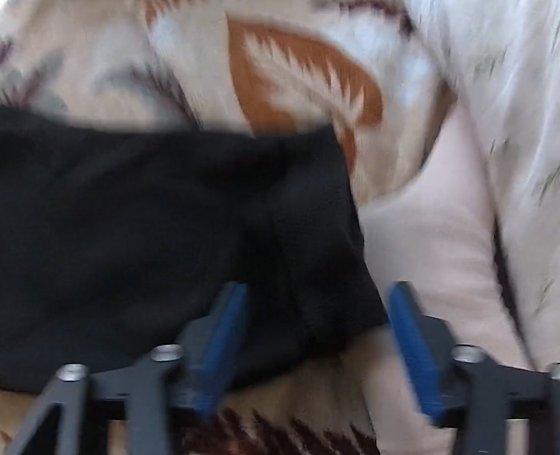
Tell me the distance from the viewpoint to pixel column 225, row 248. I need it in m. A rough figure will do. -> 0.16 m
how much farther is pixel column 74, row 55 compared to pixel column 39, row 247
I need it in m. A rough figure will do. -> 0.07 m
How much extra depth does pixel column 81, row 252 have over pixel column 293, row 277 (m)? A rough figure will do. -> 0.03 m
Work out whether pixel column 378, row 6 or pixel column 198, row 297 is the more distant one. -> pixel column 378, row 6
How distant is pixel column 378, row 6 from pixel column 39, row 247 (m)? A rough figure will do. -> 0.33 m
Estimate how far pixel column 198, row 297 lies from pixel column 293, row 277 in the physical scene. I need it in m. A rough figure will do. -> 0.05 m
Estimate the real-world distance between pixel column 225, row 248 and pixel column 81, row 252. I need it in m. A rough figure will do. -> 0.08 m
